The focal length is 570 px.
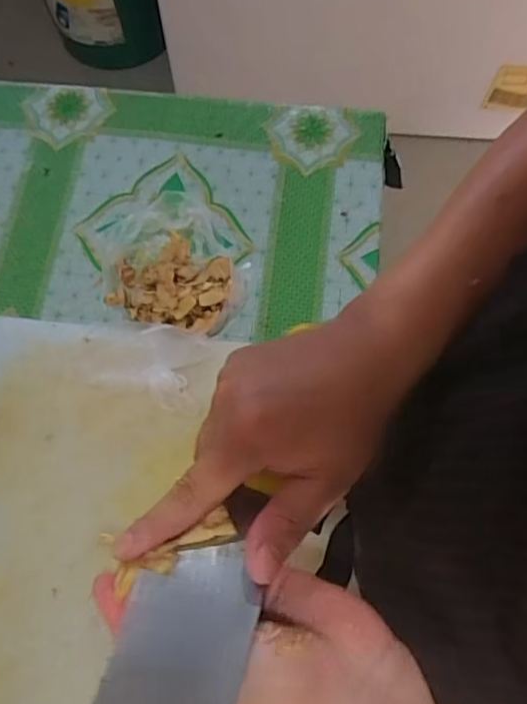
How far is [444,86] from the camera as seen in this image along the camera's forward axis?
163.8 cm

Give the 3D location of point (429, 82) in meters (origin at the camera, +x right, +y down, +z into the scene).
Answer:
(0.472, -0.767, 1.643)

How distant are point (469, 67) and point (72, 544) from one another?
1678 mm

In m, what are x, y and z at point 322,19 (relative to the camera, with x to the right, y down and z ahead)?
(0.150, -0.852, 1.472)

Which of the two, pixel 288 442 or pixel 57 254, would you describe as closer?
pixel 288 442

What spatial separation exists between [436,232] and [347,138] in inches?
15.68

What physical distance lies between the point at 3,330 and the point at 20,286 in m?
0.057

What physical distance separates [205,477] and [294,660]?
8.3 centimetres

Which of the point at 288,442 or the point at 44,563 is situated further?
the point at 44,563

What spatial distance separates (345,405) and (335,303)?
13.23 inches

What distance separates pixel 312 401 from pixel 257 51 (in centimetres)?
162.6

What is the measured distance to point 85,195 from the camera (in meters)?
0.635

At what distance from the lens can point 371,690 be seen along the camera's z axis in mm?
224

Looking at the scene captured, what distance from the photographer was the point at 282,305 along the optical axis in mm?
596

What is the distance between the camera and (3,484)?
1.701ft

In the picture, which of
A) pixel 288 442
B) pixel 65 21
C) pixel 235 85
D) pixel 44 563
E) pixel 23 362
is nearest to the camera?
pixel 288 442

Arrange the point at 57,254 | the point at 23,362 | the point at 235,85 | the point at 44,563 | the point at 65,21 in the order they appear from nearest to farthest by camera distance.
the point at 44,563, the point at 23,362, the point at 57,254, the point at 65,21, the point at 235,85

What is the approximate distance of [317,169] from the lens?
25.76 inches

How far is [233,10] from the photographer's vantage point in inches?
58.30

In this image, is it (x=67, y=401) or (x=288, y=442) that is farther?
(x=67, y=401)

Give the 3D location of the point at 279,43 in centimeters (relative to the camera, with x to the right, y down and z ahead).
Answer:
(4.3, -85.4, 158.7)

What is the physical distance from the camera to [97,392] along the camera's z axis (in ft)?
1.785

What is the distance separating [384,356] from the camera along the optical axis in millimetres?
276
